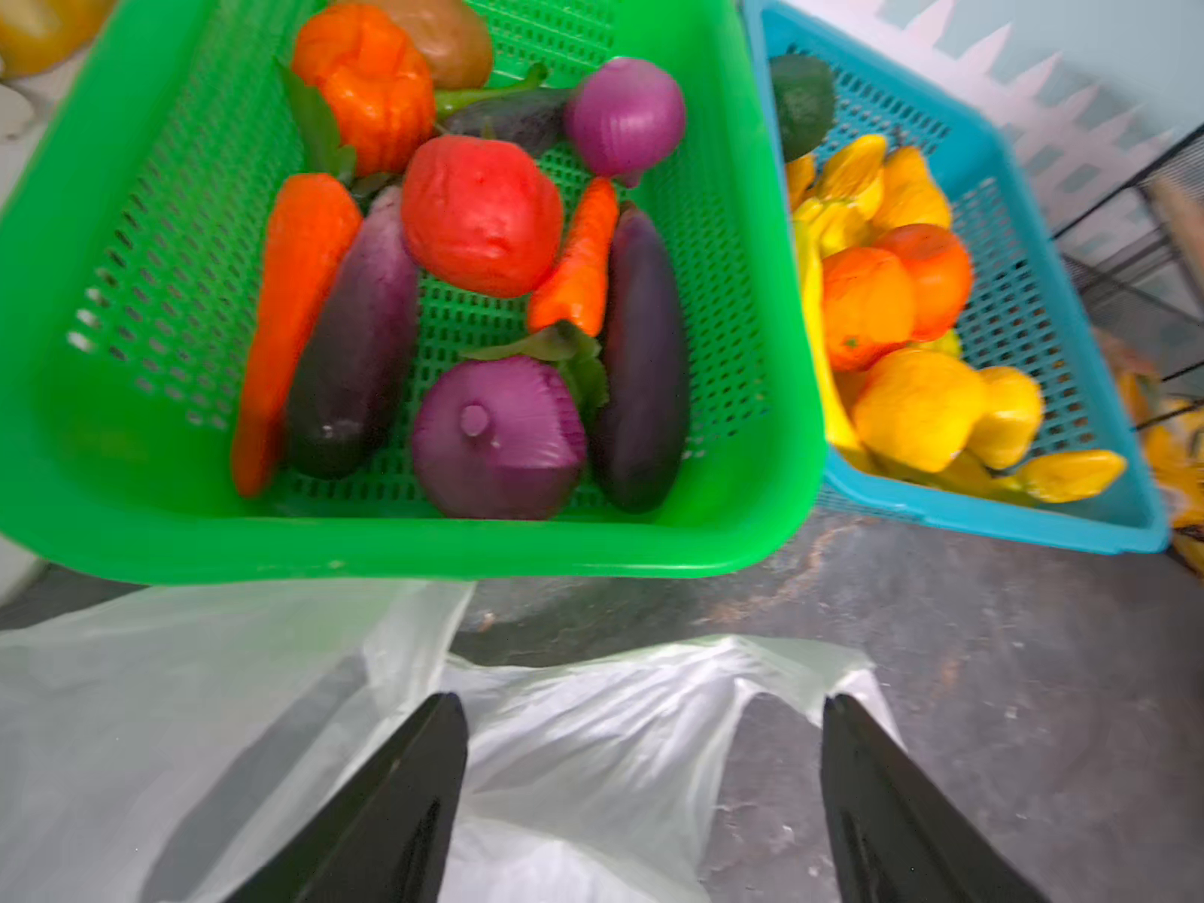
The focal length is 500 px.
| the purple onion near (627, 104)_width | 68 millimeters |
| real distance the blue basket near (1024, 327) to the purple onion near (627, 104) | 326 millimeters |
